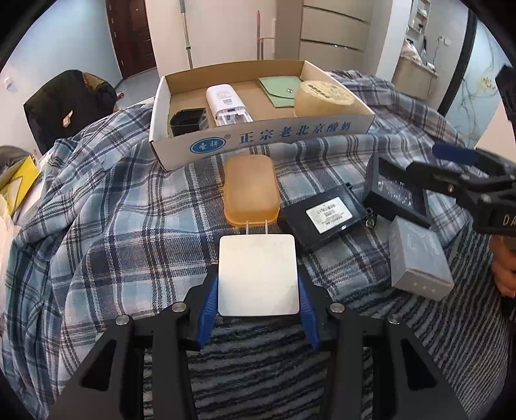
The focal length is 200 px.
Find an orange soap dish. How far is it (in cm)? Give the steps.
Position in the image: (252, 191)
Edges: (222, 191), (279, 189)
Size in pixels = sqrt((279 - 222)^2 + (191 - 189)^2) = 57 px
True size: about 4.1 cm
Distance = focal length * true size / size in pixels = 200 * 4.1 / 57 = 14.4 cm
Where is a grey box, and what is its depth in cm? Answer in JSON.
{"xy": [419, 262], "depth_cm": 9.2}
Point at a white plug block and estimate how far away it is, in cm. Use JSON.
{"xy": [258, 275], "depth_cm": 10.6}
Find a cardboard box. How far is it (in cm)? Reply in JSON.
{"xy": [258, 136], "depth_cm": 16.6}
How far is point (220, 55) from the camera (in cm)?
111.1
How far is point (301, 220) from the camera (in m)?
0.130
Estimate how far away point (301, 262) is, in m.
0.133
